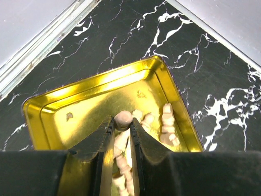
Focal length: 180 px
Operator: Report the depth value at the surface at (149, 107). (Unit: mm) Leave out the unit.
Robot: 245
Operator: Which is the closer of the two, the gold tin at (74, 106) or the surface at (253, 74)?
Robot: gold tin at (74, 106)
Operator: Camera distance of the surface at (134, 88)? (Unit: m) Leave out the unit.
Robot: 0.248
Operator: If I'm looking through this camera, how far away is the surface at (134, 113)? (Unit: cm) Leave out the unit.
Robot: 23.7
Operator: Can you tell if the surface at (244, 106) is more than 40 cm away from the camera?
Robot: nope
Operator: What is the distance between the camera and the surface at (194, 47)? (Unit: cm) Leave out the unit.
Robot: 27.4
